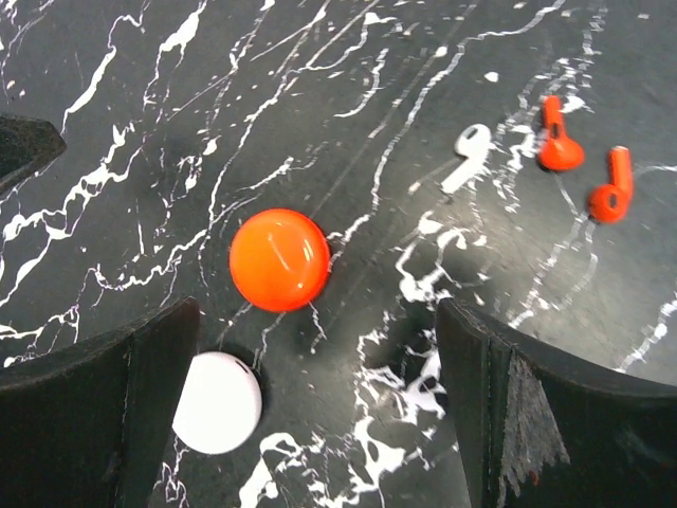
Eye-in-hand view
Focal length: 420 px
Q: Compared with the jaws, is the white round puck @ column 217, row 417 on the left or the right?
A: I'm going with left.
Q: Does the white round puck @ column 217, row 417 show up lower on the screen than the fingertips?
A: Yes.
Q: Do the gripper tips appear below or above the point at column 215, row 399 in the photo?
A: The gripper tips appear above the point at column 215, row 399 in the photo.
